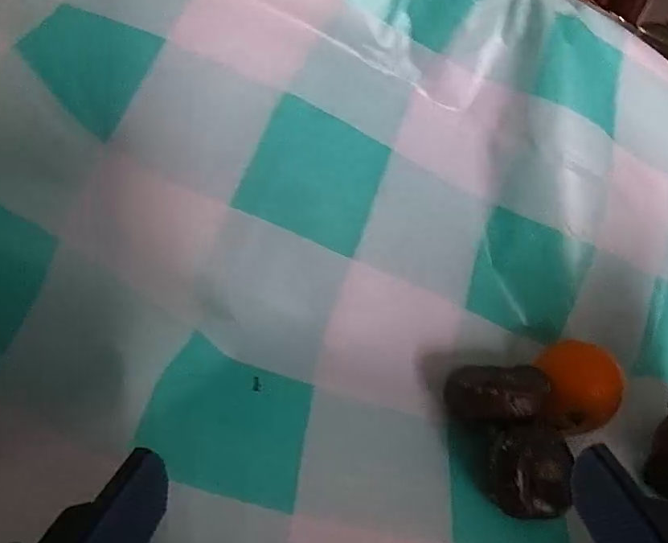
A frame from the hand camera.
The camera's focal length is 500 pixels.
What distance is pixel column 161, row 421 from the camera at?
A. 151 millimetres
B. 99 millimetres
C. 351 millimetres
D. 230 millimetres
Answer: A
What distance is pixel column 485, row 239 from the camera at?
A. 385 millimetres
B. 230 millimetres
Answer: B
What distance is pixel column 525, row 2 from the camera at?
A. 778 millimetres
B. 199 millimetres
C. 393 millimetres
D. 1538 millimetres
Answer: B
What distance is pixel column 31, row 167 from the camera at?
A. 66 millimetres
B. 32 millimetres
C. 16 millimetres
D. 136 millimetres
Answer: D
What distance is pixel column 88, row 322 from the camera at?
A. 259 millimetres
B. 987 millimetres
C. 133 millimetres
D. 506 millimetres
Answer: C
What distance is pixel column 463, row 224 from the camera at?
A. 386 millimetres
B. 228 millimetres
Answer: B
